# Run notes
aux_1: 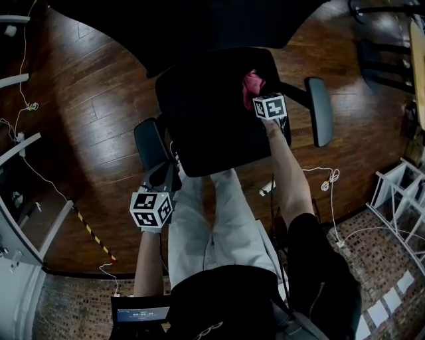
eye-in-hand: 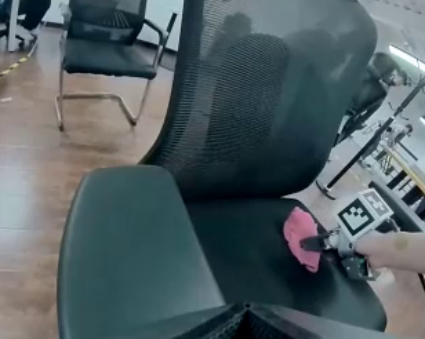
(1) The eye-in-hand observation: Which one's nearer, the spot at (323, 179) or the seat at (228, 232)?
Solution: The seat at (228, 232)
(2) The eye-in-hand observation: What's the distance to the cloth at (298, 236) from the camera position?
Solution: 42.6 centimeters
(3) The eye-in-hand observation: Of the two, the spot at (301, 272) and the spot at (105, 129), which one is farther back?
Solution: The spot at (105, 129)
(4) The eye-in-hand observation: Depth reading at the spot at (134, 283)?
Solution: 9.3 centimeters
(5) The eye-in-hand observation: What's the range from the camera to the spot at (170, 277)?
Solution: 10.0 centimeters
